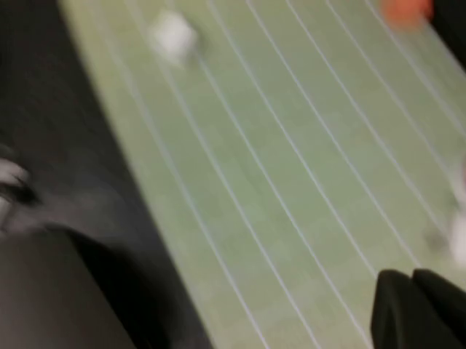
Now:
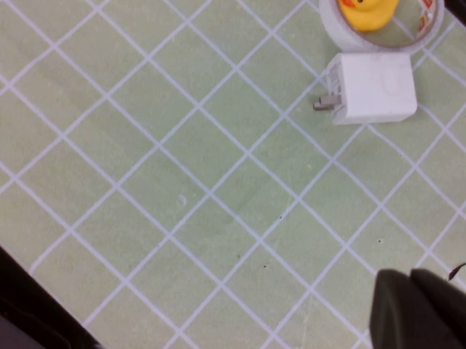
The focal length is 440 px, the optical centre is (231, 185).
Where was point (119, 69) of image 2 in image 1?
[292, 178]
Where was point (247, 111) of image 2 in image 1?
[375, 231]
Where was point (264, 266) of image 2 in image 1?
out of view
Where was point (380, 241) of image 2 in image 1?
out of view
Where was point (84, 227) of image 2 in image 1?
[240, 279]
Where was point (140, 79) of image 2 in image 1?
[304, 188]
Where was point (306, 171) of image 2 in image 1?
hidden
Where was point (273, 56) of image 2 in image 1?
[405, 195]
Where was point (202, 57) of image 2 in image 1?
[351, 184]
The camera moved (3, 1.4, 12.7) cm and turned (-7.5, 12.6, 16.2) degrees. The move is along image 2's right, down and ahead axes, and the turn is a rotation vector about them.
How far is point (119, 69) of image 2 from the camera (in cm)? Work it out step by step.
In image 1: (292, 178)
Lens distortion: small
Corrected for the turn = (292, 178) rotated by (7.5, -12.6, -16.2) degrees = (183, 117)
Disparity in x = 183 − 119 = 64 px
Pixels from centre = 183 − 231 = -48 px
Depth = (focal length × move right − pixels from centre × move ahead) / disparity = (440 × 3 − (-48) × 12.7) / 64 = (1320 − (-609.6)) / 64 = 1929.6 / 64 = 30.1 cm
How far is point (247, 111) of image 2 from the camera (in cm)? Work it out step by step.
In image 1: (375, 231)
Lens distortion: small
Corrected for the turn = (375, 231) rotated by (7.5, -12.6, -16.2) degrees = (273, 146)
Disparity in y = 146 − 111 = 35 px
Pixels from centre = 146 − 185 = -39 px
Depth = (focal length × move down − pixels from centre × move ahead) / disparity = (440 × 1.4 − (-39) × 12.7) / 35 = (616 − (-495.3)) / 35 = 1111.3 / 35 = 31.8 cm
